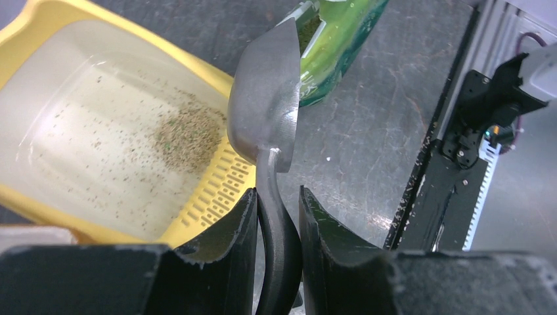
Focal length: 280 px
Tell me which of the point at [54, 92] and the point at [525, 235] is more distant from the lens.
The point at [525, 235] is the more distant one.

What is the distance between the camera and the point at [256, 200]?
It's about 12.6 cm away.

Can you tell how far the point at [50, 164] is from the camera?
The camera is 42.6 cm from the point at [50, 164].

